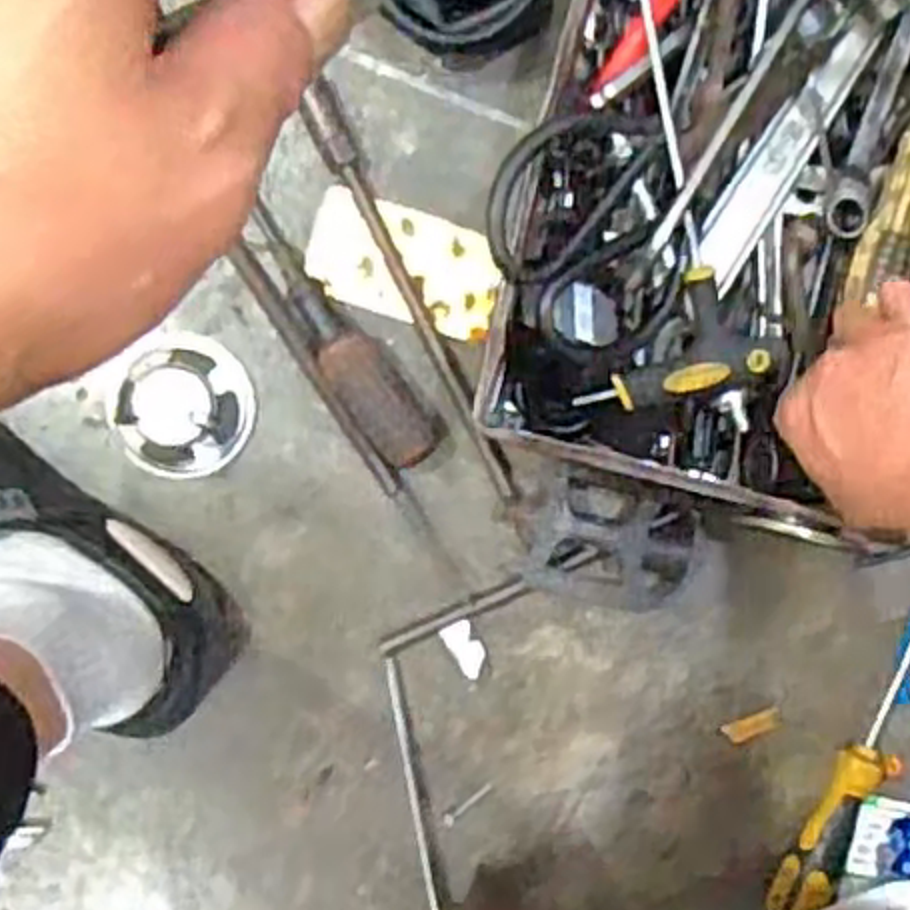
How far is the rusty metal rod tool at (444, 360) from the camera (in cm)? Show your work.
Opposite edges: (311, 90), (517, 504)
Real span parallel to the image plane ≈ 24.7 cm
Span in pixels = √((517 - 311)² + (504 - 90)²) = 462 px
Focal length ≈ 1210 px
Distance from the camera = focal length × real span / span in pixels = 1210 × 24.7 / 462 = 64.7 cm
